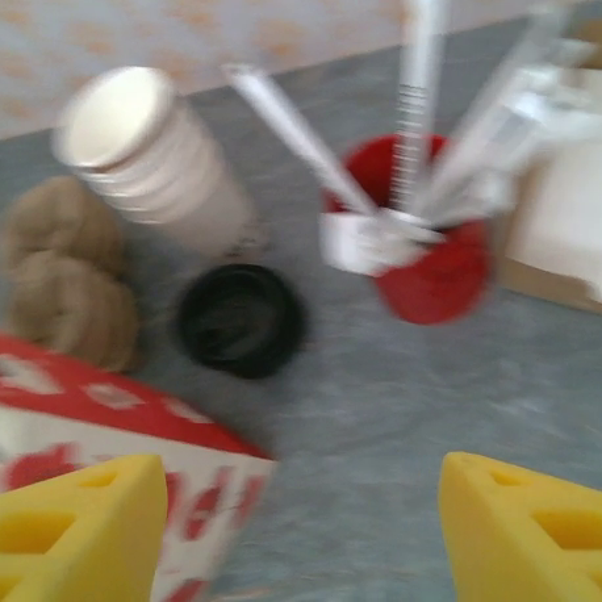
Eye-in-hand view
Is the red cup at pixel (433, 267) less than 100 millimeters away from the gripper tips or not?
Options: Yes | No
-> No
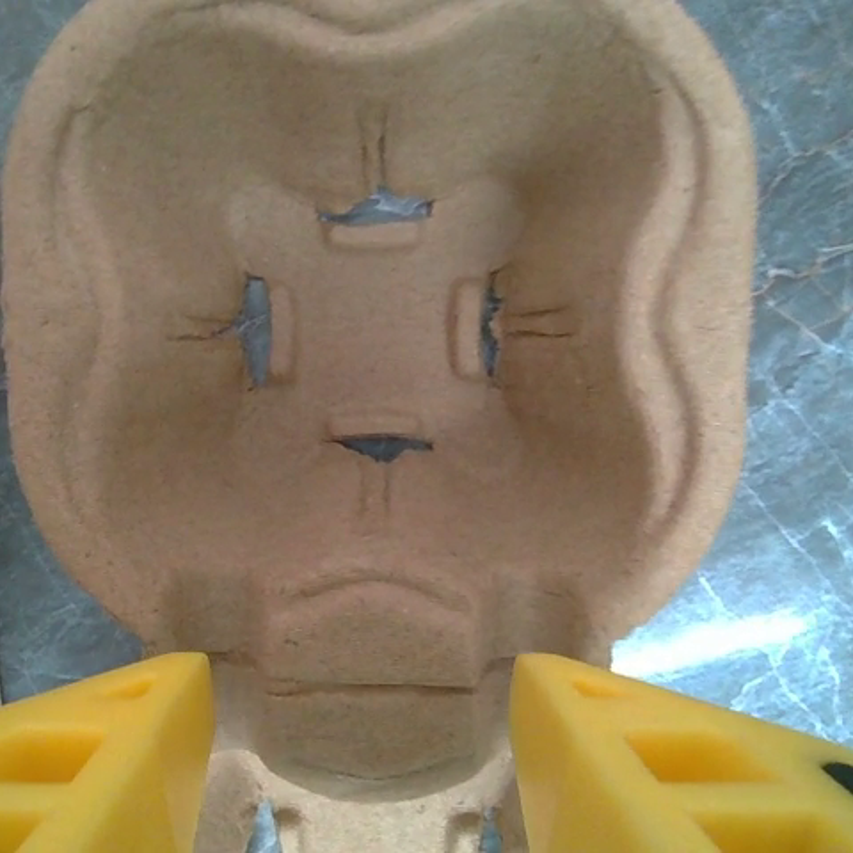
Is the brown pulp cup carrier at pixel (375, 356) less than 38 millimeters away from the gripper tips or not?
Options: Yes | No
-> No
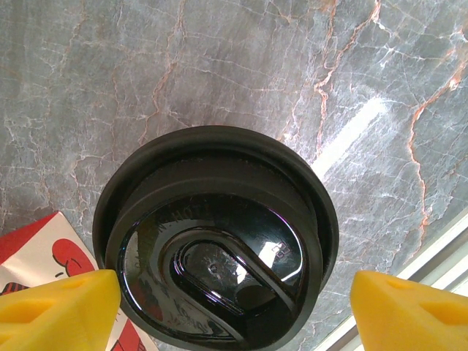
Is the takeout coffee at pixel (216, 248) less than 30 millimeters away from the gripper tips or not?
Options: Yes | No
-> Yes
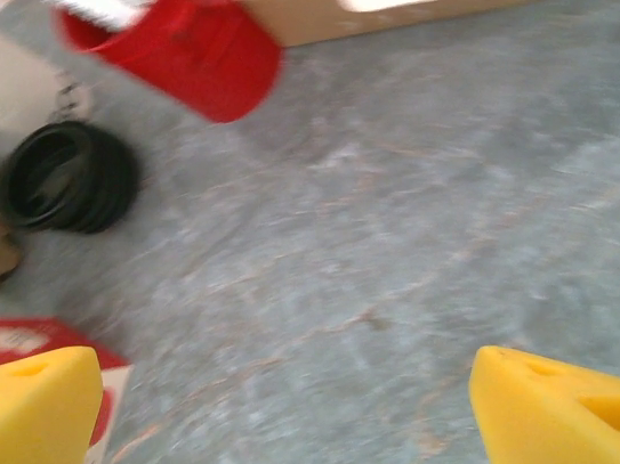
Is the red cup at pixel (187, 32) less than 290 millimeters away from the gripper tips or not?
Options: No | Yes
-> Yes
